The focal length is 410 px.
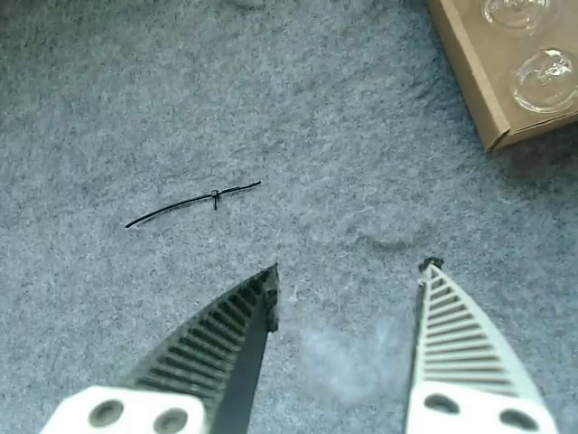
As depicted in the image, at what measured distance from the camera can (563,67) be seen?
22.7 centimetres

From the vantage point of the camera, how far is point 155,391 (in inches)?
3.24

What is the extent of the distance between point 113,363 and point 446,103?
293 millimetres

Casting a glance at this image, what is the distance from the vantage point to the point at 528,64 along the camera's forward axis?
0.233 metres

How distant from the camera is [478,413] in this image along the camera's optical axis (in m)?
0.071

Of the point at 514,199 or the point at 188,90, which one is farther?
the point at 188,90

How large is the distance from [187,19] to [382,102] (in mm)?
157

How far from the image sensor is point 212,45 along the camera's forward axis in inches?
11.51

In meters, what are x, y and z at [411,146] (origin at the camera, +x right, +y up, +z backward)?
(0.075, 0.043, -0.251)

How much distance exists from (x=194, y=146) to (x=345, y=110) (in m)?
0.110

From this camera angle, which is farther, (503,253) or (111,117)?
(111,117)

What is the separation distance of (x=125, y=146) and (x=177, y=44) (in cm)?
8.5

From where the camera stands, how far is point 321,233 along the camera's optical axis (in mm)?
264

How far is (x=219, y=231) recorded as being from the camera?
0.285 metres

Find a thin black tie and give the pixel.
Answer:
(215, 194)

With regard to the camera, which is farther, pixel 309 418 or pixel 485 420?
pixel 309 418

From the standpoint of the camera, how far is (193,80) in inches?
11.65

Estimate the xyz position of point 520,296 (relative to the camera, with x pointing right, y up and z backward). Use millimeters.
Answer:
(130, -44, -230)
